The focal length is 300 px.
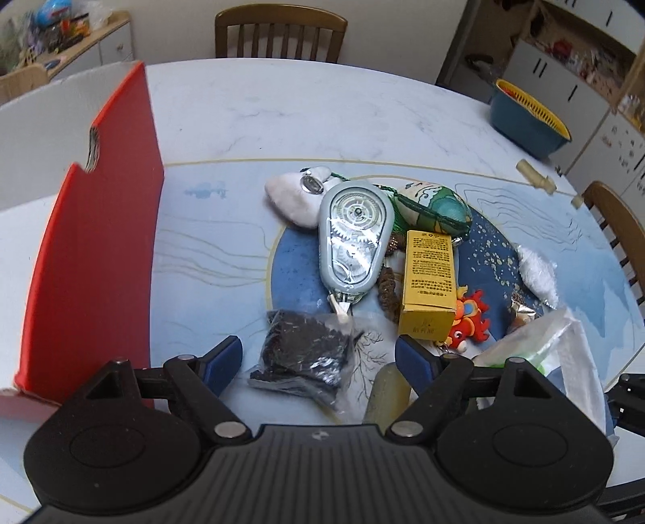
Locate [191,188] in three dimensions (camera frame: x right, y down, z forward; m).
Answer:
(-0.106, -0.067, 0.230)

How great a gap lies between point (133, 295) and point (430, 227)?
0.19 metres

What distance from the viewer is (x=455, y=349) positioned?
0.602ft

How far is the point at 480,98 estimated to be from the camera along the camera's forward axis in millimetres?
2109

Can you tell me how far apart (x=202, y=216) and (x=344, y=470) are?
207mm

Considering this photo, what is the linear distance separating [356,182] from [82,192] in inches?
6.66

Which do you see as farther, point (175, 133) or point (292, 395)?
point (175, 133)

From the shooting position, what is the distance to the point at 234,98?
0.32 meters

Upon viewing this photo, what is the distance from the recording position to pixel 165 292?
17.7 centimetres

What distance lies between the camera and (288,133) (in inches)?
11.55

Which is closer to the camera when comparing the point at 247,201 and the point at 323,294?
the point at 323,294

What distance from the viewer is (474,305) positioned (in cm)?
19.4

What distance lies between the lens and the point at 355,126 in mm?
323

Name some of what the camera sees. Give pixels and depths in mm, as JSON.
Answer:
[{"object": "grey tape dispenser", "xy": [352, 238], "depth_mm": 193}, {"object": "red box", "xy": [93, 250], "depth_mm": 98}, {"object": "white stone", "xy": [292, 196], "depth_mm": 210}, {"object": "red toy", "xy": [469, 322], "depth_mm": 189}, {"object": "yellow box", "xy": [429, 277], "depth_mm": 167}, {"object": "green pouch", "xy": [437, 210], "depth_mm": 190}]

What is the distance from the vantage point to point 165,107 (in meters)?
0.30

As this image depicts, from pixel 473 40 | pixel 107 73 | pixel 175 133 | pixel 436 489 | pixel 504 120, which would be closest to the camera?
pixel 436 489

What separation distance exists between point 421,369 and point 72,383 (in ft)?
0.41

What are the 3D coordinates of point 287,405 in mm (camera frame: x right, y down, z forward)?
(-18, 75, 154)
